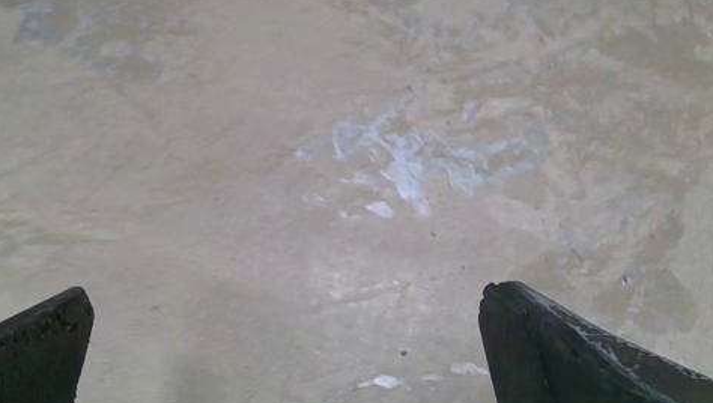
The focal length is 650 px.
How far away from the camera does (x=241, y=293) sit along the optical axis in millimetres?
192

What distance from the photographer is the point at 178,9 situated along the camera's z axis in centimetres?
25.3

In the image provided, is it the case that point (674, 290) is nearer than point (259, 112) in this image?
Yes

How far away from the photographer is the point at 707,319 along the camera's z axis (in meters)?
0.17

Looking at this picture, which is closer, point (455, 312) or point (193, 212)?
point (455, 312)

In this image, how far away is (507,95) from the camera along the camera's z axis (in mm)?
217

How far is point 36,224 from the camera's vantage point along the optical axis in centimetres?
21.1

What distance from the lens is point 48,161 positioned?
0.22 metres

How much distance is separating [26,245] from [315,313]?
10.0 cm

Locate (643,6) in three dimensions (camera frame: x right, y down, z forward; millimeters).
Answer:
(101, -69, 229)

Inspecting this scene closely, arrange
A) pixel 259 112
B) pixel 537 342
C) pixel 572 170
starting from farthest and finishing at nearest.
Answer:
pixel 259 112, pixel 572 170, pixel 537 342

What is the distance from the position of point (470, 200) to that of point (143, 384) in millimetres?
110

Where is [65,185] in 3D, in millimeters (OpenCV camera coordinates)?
(-100, -5, 217)

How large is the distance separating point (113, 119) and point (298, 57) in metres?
0.07

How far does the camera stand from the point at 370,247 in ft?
0.64

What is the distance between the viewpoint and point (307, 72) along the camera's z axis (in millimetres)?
231

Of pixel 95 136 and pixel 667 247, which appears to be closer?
pixel 667 247

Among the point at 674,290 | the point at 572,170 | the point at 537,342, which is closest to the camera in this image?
the point at 537,342

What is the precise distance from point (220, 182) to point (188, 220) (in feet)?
0.05

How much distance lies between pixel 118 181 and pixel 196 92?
0.04 metres

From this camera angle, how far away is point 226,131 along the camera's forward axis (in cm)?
22.1

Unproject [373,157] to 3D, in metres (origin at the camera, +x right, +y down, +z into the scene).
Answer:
(0.005, -0.014, 0.210)

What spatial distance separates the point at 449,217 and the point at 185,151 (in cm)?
9.2
